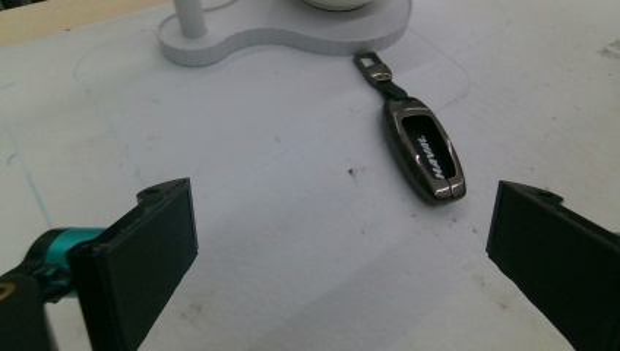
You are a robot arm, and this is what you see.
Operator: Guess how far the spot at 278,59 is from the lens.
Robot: roughly 27.5 centimetres
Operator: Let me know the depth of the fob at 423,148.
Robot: roughly 21.8 centimetres
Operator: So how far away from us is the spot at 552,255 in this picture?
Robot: roughly 7.5 centimetres
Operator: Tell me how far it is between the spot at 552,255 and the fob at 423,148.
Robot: roughly 14.9 centimetres
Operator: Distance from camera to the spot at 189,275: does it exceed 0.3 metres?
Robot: nope
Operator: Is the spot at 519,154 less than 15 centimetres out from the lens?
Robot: nope
